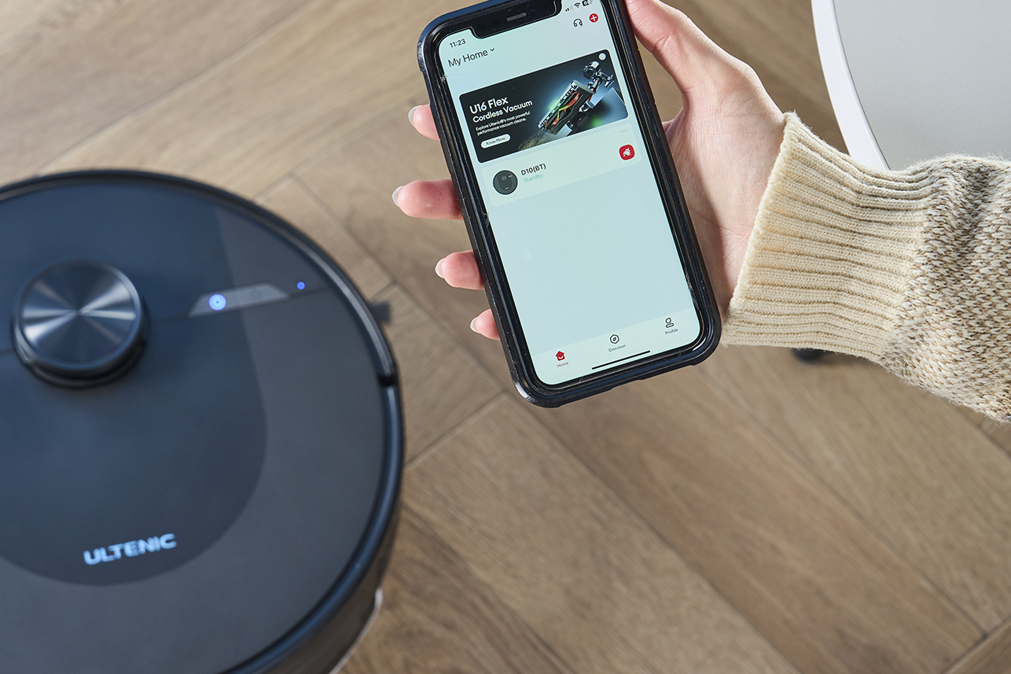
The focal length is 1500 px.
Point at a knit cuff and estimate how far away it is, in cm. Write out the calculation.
Pixel: (828, 252)
Edge pixels: (792, 347), (861, 165)
Size in the image = √((861 − 792)² + (347 − 165)²) = 195 px
Physical size ≈ 7.3 cm
Depth = focal length × physical size ÷ size in the image = 1500 × 7.3 ÷ 195 = 56.2 cm
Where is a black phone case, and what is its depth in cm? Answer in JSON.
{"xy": [483, 227], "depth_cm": 56.8}
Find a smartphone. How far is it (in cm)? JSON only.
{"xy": [568, 188], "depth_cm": 57.0}
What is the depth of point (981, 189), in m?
0.536
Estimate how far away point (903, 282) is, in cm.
55.7
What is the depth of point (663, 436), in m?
0.780
